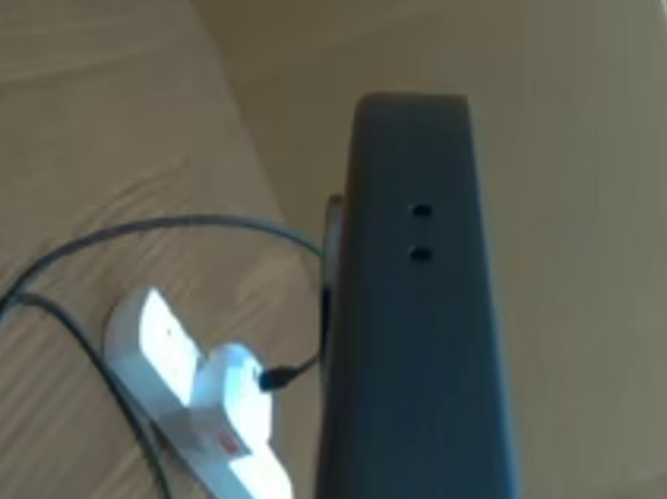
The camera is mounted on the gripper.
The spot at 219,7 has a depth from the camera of 1031 mm.
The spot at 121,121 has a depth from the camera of 734 mm.
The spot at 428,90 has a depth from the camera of 1026 mm.
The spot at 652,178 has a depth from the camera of 1018 mm.
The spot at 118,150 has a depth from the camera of 710 mm.
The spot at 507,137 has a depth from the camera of 1026 mm.
